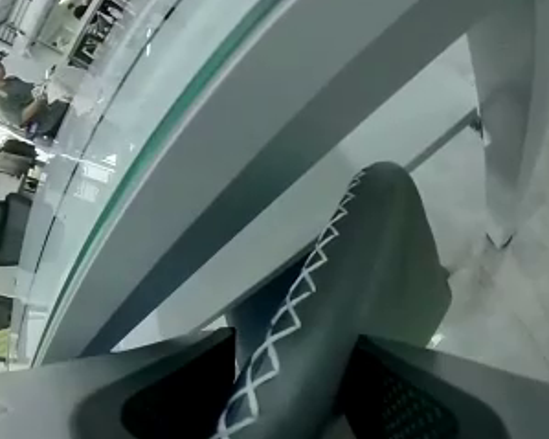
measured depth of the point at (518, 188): 0.244 metres
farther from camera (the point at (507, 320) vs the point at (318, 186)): The point at (507, 320)
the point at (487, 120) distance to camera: 0.181 metres
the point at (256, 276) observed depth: 0.309 metres
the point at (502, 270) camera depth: 0.551 metres
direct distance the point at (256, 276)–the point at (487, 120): 0.273 metres
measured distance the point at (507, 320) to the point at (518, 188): 0.480 metres
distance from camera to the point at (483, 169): 0.625 metres
